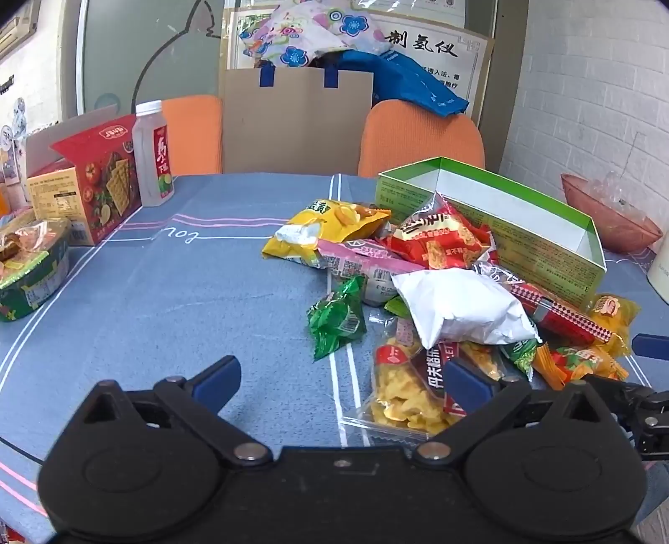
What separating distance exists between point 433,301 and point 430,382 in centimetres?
4.5

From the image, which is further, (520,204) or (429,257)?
(520,204)

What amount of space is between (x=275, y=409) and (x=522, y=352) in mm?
166

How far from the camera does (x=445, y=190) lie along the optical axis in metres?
0.485

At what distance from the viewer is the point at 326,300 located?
21.3cm

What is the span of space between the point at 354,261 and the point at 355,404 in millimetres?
99

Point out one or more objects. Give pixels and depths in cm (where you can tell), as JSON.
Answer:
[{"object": "small green packet", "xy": [337, 320], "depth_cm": 20.1}, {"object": "clear drink bottle", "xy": [152, 155]}, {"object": "pink bowl", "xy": [611, 214]}, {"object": "white packet", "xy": [460, 308], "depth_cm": 16.6}, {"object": "red cracker box", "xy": [100, 184], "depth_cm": 28.1}, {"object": "open green box", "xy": [540, 243], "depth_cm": 25.6}]

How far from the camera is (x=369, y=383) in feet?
0.634

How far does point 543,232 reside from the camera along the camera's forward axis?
1.335 feet

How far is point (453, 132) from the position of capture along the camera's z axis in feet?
2.334

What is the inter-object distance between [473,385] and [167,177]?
0.468m

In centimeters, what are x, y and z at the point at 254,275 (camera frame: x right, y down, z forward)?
(-8.1, -1.0, 27.3)

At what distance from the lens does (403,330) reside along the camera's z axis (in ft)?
0.639

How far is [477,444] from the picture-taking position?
6.2 centimetres

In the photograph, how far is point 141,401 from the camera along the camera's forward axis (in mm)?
77

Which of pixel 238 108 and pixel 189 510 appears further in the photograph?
pixel 238 108

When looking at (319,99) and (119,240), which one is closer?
(119,240)

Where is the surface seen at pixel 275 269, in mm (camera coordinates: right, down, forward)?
(-64, -16, 284)
